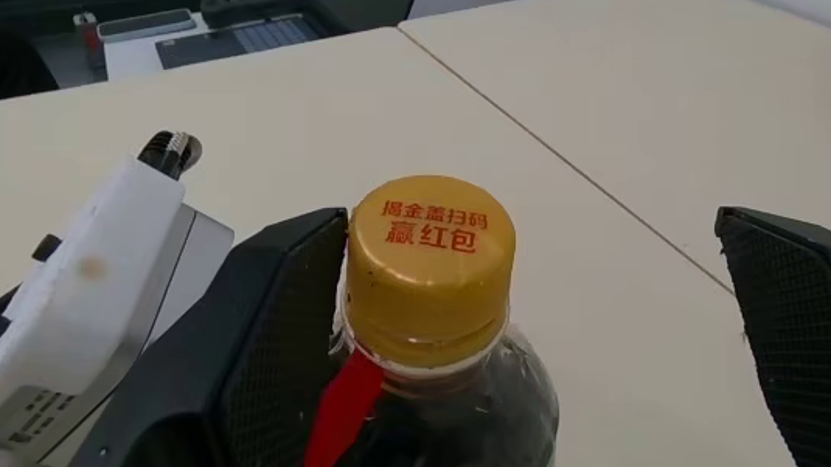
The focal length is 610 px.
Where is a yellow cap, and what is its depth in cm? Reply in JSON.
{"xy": [432, 247], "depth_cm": 9.2}
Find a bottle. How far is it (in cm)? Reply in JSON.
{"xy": [432, 447], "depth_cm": 10.6}
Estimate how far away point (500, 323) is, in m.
0.098
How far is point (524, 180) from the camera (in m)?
0.392
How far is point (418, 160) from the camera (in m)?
0.413
